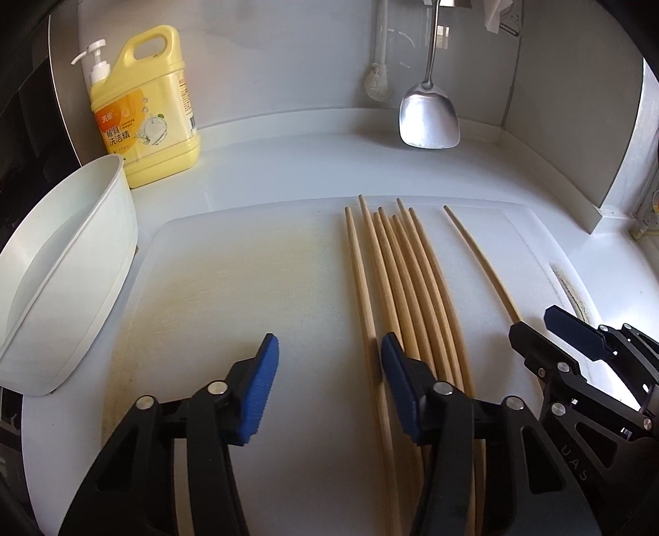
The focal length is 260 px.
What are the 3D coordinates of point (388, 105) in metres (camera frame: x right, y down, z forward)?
(0.093, -0.258, 0.336)

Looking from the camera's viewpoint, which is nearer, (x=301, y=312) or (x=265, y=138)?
(x=301, y=312)

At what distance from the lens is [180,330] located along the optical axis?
0.439 ft

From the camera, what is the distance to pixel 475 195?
0.803 feet

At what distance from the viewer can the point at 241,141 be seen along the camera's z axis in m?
0.34

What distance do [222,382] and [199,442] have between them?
0.090ft

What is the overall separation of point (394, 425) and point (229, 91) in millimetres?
422

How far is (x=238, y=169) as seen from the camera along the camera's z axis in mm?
280

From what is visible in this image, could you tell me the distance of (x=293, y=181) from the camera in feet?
0.83

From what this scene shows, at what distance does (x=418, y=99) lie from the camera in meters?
0.27

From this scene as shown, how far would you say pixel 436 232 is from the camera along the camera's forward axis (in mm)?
186

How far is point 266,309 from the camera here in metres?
0.14

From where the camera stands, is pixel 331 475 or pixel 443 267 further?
pixel 443 267

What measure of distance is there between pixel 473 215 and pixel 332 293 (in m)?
0.15

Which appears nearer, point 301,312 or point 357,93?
point 301,312

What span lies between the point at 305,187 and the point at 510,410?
23.9cm

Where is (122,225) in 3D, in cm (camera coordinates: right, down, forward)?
(-17.1, -3.7, 15.7)

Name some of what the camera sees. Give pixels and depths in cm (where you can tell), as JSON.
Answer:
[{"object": "brush", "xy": [378, 81], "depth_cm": 29.5}, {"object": "metal spatula", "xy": [429, 118], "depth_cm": 28.3}, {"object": "white oval bin", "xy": [60, 288]}, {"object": "white cutting board", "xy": [230, 288], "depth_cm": 15.4}, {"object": "yellow detergent bottle", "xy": [143, 106], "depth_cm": 20.0}]
